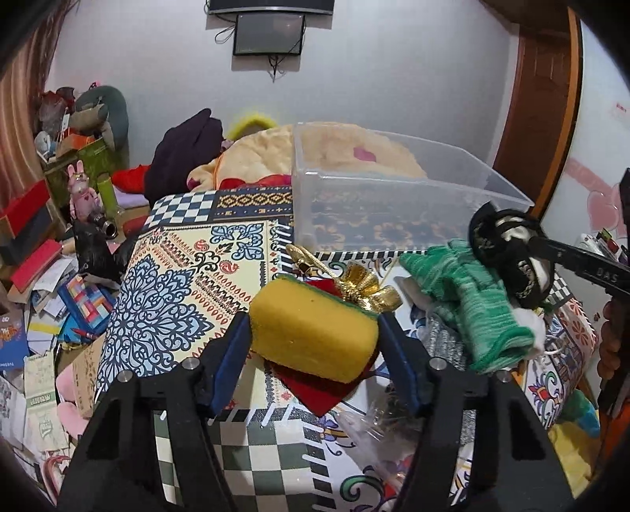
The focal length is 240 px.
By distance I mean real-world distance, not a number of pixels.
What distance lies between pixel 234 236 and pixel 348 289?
12.9cm

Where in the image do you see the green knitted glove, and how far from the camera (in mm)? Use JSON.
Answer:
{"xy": [465, 299], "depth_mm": 121}

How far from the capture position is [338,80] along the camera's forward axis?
1266mm

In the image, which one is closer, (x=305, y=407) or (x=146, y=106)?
(x=305, y=407)

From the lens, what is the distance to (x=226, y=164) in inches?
25.78

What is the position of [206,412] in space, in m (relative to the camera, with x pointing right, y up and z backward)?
(-0.035, -0.051, -0.060)

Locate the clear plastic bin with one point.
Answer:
(394, 213)

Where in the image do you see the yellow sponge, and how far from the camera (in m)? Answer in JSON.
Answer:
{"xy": [315, 329], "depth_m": 0.104}

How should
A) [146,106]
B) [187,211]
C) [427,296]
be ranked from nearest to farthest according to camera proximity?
[427,296]
[187,211]
[146,106]

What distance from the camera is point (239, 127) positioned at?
1.339m

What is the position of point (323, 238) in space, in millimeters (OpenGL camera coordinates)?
(6, 12, -192)

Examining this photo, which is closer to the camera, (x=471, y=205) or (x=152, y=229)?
(x=471, y=205)

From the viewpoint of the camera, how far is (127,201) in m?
0.738

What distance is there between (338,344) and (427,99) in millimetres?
1966

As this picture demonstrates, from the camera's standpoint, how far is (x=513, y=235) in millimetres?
132

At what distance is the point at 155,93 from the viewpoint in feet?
3.383

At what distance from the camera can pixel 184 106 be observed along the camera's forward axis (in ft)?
3.814

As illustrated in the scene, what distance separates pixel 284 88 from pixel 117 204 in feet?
3.813

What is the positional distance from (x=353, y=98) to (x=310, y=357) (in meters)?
1.683

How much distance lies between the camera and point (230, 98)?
1216 mm

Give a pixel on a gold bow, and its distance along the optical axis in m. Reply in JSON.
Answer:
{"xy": [364, 286], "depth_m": 0.141}
